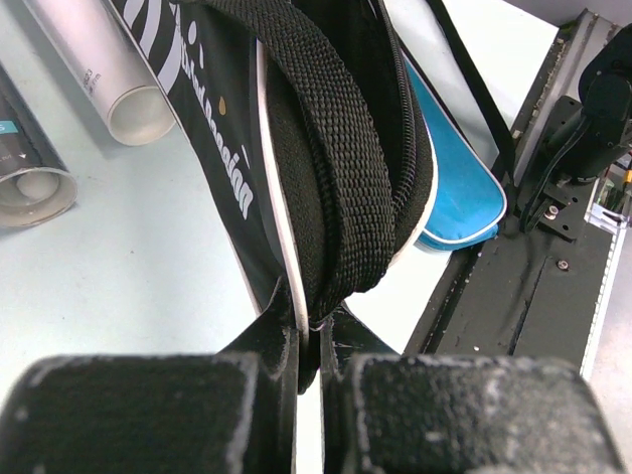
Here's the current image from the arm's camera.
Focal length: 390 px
Is the spot at x=100, y=54 or the spot at x=287, y=433 the nearer one?

the spot at x=287, y=433

What's the distance to the spot at x=550, y=227 from the camera position?

38.8 centimetres

Is the spot at x=470, y=26 less than 30 centimetres out from the lens?

no

distance from camera to the spot at x=287, y=251?

10.2 centimetres

Of the spot at x=109, y=190 and the spot at x=532, y=384, which lies nearer to the camera?

the spot at x=532, y=384

How far from the spot at x=470, y=26 is the spot at x=287, y=433?

60.6 centimetres

